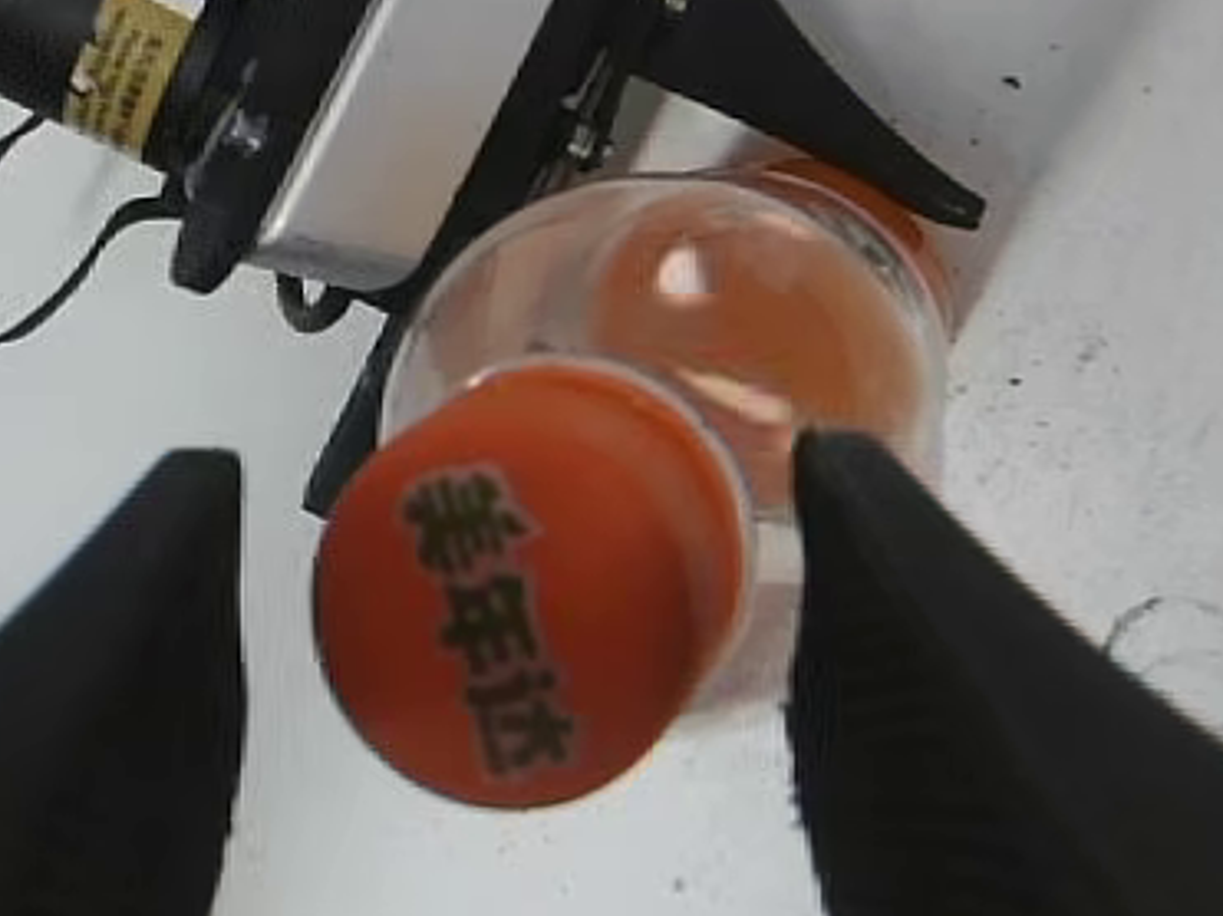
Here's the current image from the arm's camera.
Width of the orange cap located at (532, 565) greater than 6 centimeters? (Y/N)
N.
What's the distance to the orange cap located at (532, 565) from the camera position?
About 11.2 centimeters.
